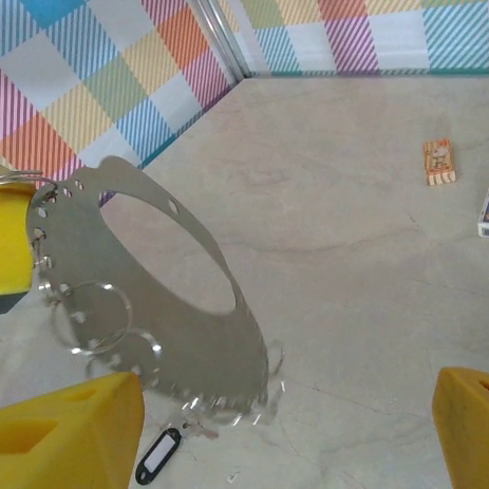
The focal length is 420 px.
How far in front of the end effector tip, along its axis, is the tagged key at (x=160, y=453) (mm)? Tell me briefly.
164 millimetres along the approach axis.
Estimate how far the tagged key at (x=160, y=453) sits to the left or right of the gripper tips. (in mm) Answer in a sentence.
My estimate is 104 millimetres to the left.
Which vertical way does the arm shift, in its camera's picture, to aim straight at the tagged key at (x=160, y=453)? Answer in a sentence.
The gripper should go down.
